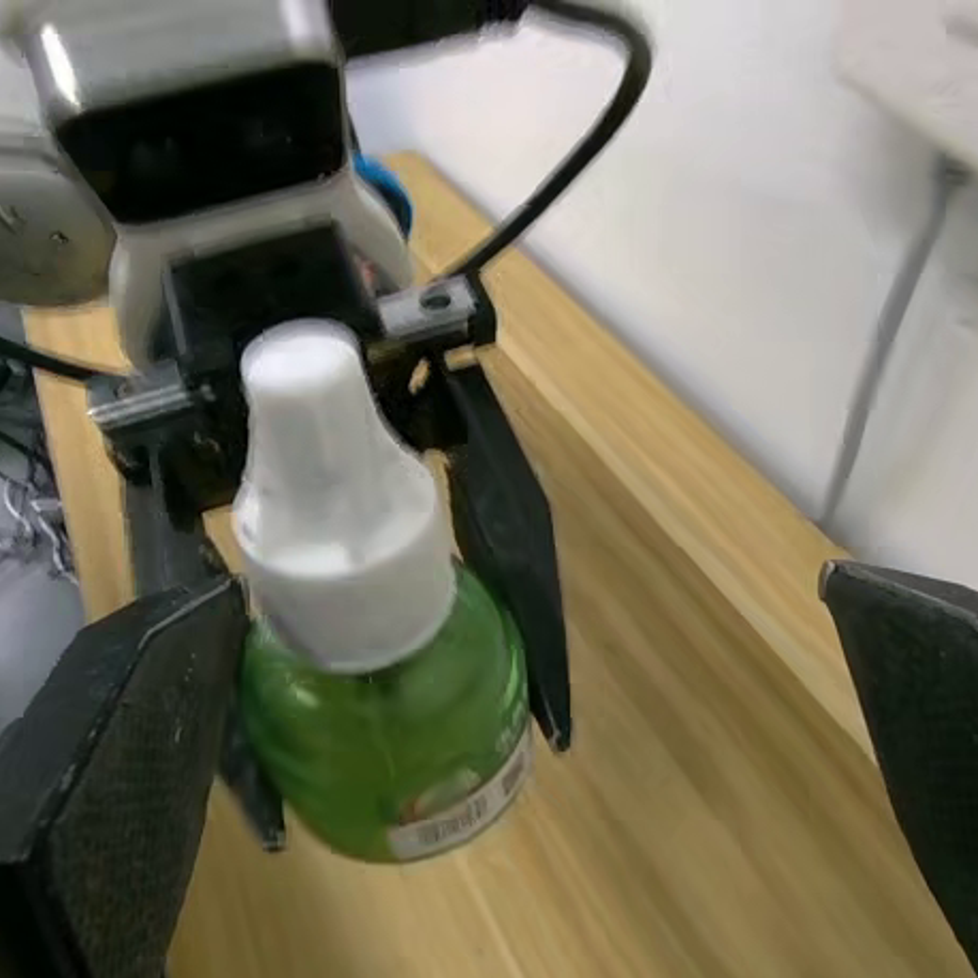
**Question:** If a printer prints this photo starting from its bottom edge, which of the small white cap at pixel (342, 528) or the bottle at pixel (385, 695) gets printed first?
**Answer:** The bottle

**Question:** After a horizontal flip (left swapped with right), which half of the image would the small white cap at pixel (342, 528) be in, left or right?
**Answer:** Right

